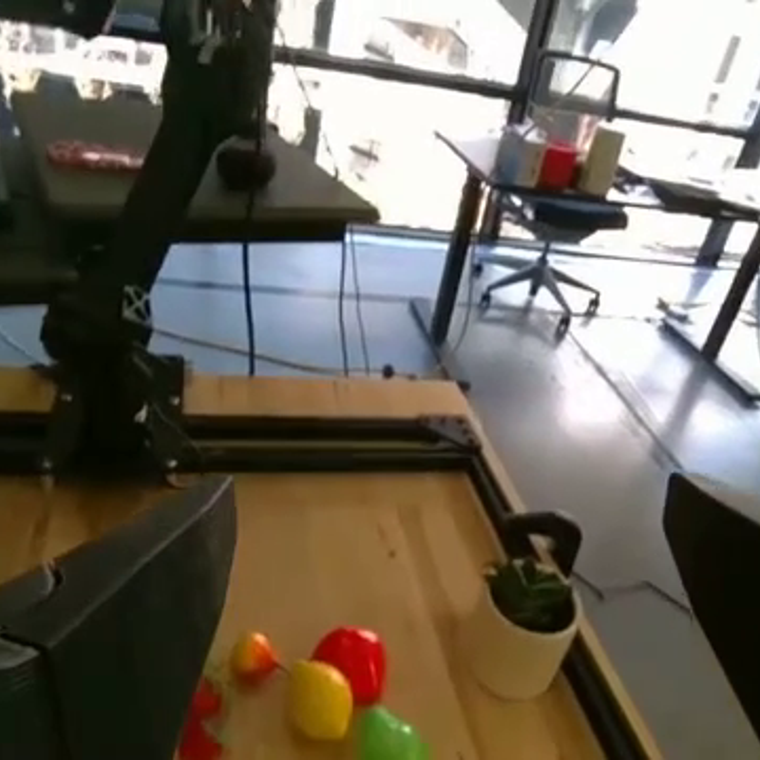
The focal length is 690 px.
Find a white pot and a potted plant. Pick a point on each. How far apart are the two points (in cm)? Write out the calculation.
White pot: pixel (516, 655), depth ~ 49.6 cm
Potted plant: pixel (524, 615), depth ~ 50.2 cm
Gap across the image ~ 2.8 cm
Depth gap = 50.2 - 49.6 = 0.6 cm
Total distance = sqrt(gap across the image**2 + depth gap**2) = sqrt(2.8**2 + 0.6**2) = 2.9 cm
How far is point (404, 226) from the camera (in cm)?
400.3
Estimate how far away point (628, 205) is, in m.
2.417
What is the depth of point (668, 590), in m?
1.903
